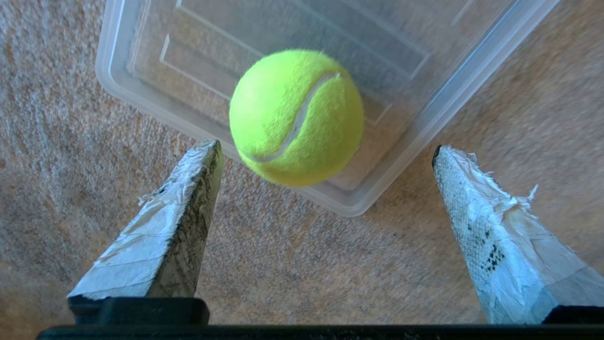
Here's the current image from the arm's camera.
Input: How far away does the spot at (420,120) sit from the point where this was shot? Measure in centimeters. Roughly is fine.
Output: about 18 centimeters
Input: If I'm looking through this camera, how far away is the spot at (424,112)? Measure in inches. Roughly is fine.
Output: about 7 inches
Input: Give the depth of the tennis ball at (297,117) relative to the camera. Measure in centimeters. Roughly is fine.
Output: about 12 centimeters
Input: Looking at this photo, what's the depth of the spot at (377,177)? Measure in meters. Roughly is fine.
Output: about 0.20 meters
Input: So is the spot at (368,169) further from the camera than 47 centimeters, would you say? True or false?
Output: false
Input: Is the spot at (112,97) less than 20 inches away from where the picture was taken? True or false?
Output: true
